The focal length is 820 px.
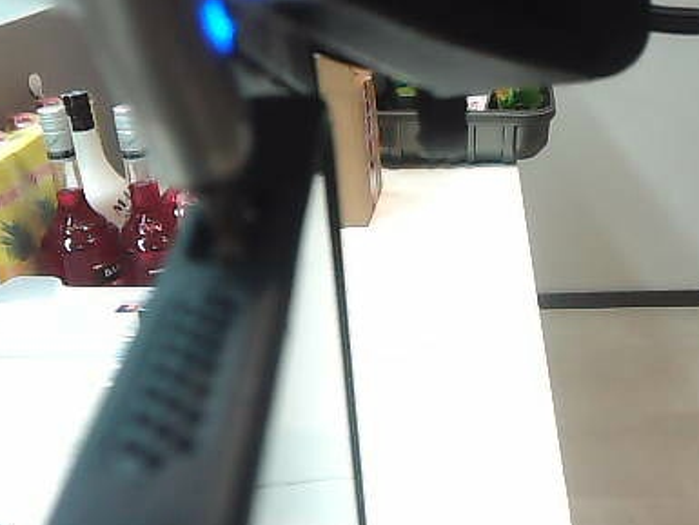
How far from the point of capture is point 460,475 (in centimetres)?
75.1

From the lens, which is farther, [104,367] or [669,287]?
[669,287]

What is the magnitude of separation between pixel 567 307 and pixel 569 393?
47.9 centimetres

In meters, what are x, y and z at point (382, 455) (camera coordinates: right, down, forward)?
(0.031, 0.183, 0.785)

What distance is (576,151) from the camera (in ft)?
7.895

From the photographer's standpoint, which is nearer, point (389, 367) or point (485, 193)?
point (389, 367)

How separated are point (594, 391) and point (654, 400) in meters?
0.153

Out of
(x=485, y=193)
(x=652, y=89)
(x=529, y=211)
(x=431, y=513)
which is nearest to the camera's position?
(x=431, y=513)

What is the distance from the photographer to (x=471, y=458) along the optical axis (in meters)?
0.771

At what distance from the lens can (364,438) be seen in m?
0.811

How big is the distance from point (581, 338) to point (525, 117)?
1.165 meters

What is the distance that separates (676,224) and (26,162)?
6.578ft

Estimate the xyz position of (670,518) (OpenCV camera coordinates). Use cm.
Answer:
(68.8, 54.8, 174.6)

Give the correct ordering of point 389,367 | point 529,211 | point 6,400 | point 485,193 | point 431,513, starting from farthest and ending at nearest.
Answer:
point 529,211
point 485,193
point 389,367
point 6,400
point 431,513

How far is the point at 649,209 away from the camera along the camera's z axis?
2453 mm

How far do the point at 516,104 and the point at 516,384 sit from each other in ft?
2.859

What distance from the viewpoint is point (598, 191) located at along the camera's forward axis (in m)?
2.452

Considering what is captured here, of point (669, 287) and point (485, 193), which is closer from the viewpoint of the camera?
point (485, 193)

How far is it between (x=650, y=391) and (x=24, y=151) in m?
1.735

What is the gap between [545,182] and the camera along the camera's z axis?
2.469m

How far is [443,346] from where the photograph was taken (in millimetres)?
956

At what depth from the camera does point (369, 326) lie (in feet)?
3.316

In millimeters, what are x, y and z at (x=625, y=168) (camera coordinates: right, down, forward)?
(819, -280, 2405)
